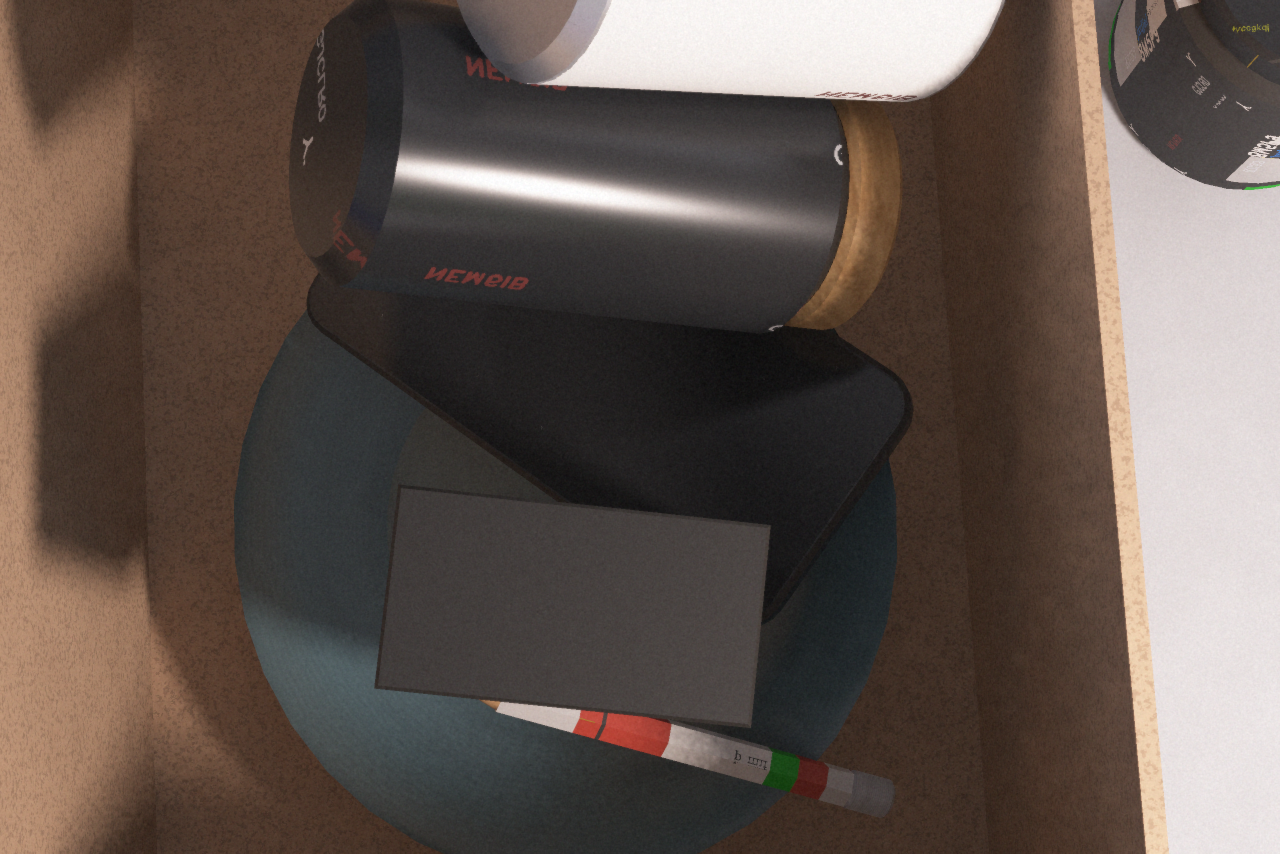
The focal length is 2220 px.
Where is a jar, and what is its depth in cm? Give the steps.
Pixel: (581, 185)
Edges: (292, 133), (901, 201)
Apparent span = √((901 - 292)² + (201 - 133)²) = 613 px
Physical span ≈ 14.6 cm
Distance = focal length · physical span / apparent span = 2220 · 14.6 / 613 = 52.9 cm
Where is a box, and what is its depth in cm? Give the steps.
Pixel: (573, 606)
Edges: (386, 586), (760, 625)
Apparent span = √((760 - 386)² + (625 - 586)²) = 376 px
Physical span ≈ 8.2 cm
Distance = focal length · physical span / apparent span = 2220 · 8.2 / 376 = 48.4 cm
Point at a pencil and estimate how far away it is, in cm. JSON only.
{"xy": [719, 755], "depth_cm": 57.8}
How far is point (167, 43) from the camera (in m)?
0.705
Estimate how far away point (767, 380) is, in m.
0.578
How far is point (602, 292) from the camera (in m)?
0.519
